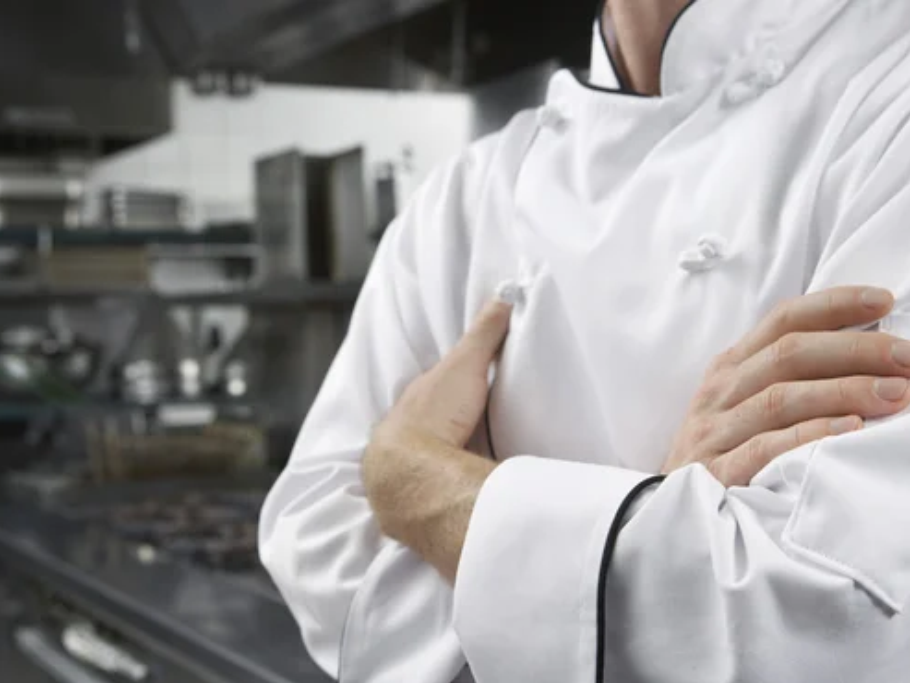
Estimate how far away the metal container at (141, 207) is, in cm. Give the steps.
Opposite edges: (98, 206), (184, 211)
Actual span ≈ 18.7 cm
Span in pixels = √((184 − 98)² + (211 − 206)²) = 86 px
Focal length ≈ 1290 px
Depth = focal length × actual span ÷ span in pixels = 1290 × 18.7 ÷ 86 = 280.5 cm
